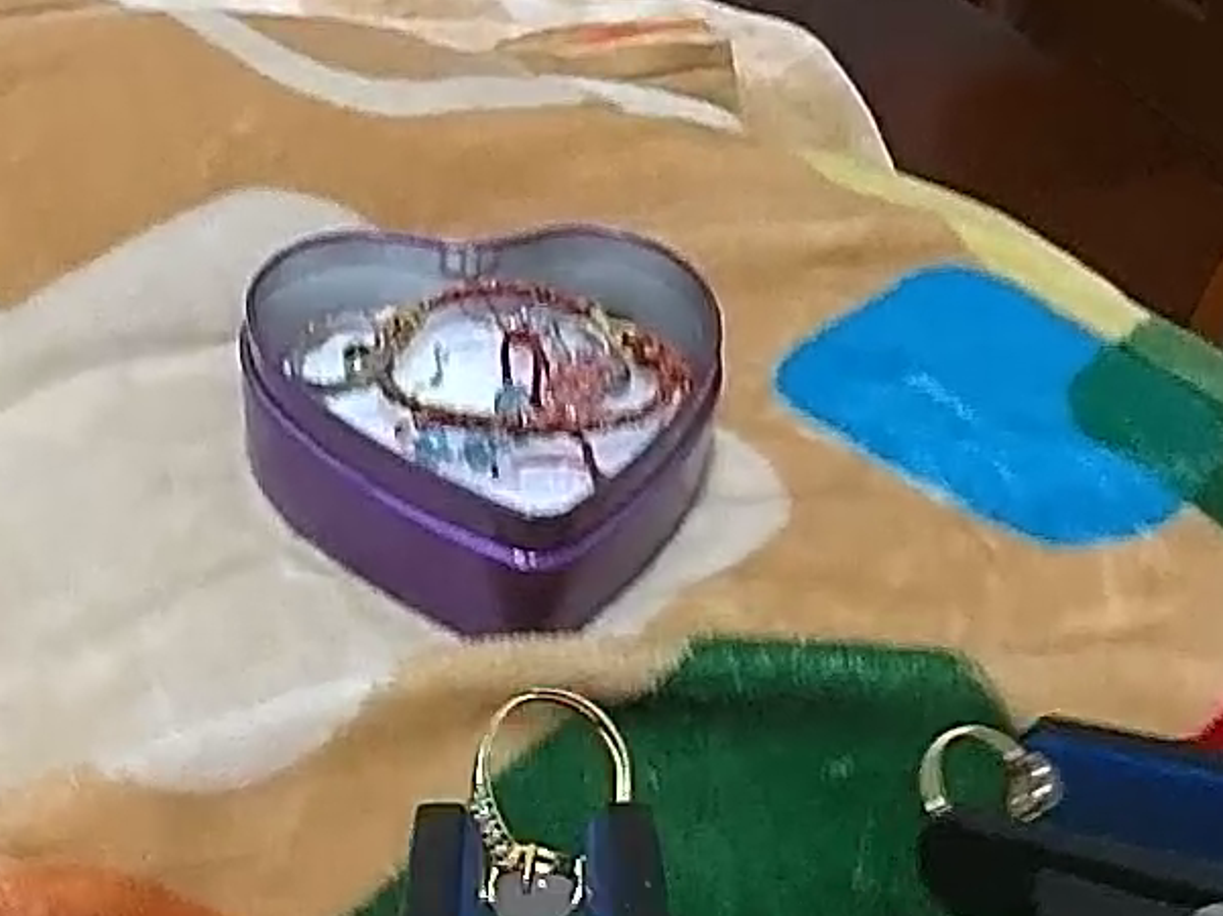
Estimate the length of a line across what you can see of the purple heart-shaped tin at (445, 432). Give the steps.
Actual size: about 9.1 cm
Opposite edges: (247, 438), (711, 425)
Size in the image = sqrt((711 - 247)^2 + (438 - 425)^2) = 464 px
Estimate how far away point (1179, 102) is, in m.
1.73
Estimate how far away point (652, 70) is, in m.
0.50
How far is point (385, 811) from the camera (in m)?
0.20
